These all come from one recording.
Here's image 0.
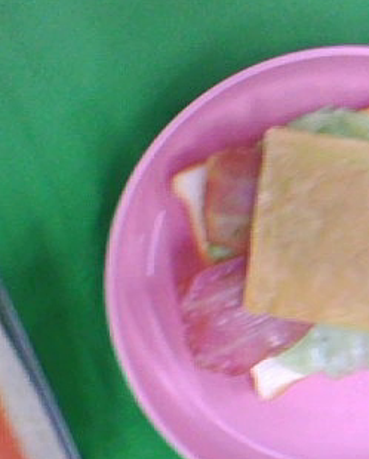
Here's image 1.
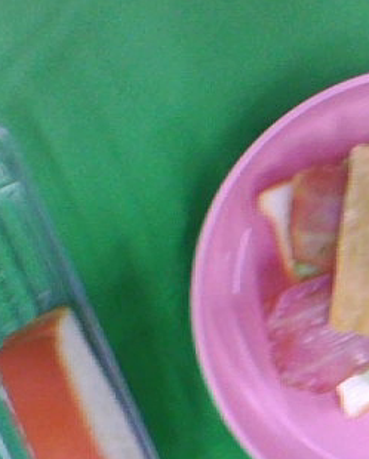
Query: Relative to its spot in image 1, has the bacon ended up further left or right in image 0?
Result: Left
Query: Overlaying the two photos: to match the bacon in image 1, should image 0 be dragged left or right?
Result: Right
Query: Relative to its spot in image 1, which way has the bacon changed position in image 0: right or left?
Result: Left
